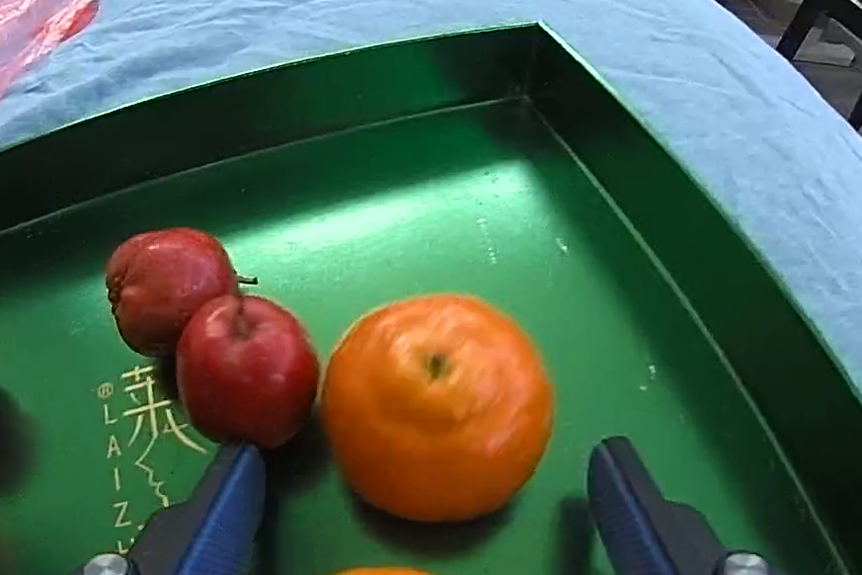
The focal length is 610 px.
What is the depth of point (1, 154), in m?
0.154
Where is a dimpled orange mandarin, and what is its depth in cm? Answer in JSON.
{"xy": [434, 390], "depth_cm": 10.4}
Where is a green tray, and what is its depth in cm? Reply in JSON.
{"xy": [479, 162], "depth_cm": 19.4}
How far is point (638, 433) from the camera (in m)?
0.137
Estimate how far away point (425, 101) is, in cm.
20.6
